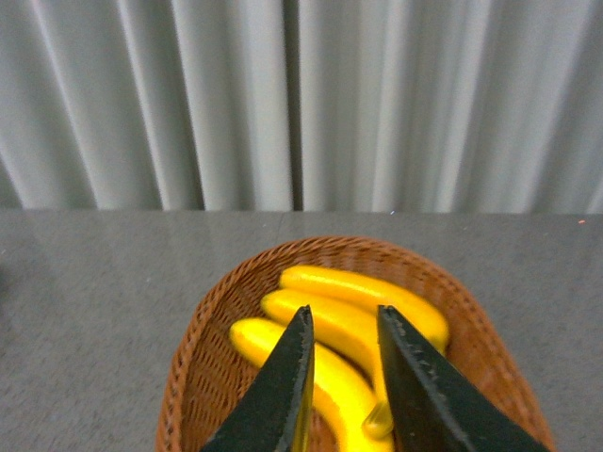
| camera depth of the surface at (258, 82) (cm) | 55 |
| the surface at (270, 143) to the surface at (258, 82) dist (cm) | 9 |
| camera range to the surface at (457, 151) (cm) | 58 |
| the surface at (530, 35) range from camera (cm) | 51 |
| 3D dist the surface at (257, 163) to the surface at (229, 181) (cm) | 6 |
